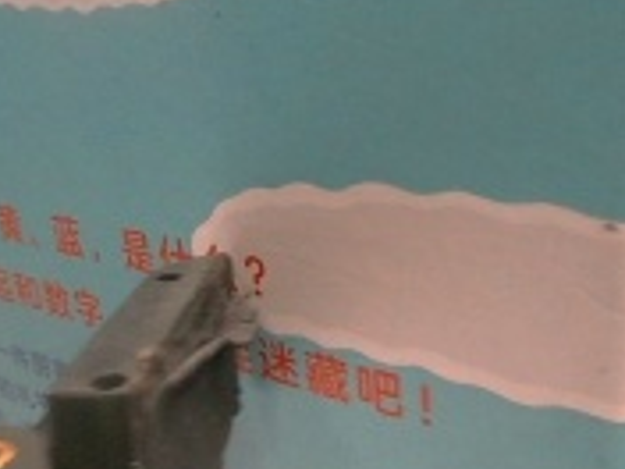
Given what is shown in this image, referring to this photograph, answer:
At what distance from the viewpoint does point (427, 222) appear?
0.260 ft

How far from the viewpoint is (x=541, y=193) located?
2.79 inches

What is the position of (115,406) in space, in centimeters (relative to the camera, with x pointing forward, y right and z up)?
(7.0, -1.7, -1.6)

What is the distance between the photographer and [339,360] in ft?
0.299

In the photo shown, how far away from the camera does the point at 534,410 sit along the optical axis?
0.254 feet

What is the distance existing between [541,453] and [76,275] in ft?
0.271

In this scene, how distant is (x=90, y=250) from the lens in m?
0.123

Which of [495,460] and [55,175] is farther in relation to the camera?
[55,175]

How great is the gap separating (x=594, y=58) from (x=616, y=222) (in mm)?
15

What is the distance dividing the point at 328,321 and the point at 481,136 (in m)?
0.030

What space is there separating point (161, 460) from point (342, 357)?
0.025 m

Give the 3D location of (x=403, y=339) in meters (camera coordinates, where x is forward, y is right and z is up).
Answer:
(0.085, 0.010, -0.012)

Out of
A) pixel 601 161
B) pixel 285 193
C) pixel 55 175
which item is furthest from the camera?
pixel 55 175

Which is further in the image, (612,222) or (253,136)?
(253,136)

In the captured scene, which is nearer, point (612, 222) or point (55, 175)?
point (612, 222)

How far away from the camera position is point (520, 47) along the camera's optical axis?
69mm

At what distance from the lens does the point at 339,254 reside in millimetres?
87

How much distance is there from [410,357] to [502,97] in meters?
0.031

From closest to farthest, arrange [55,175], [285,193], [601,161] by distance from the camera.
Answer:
[601,161] < [285,193] < [55,175]

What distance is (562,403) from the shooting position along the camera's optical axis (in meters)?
0.075

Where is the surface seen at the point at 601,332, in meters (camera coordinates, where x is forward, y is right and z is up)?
(0.071, 0.028, -0.009)

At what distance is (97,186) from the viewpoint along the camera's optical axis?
11.4 cm
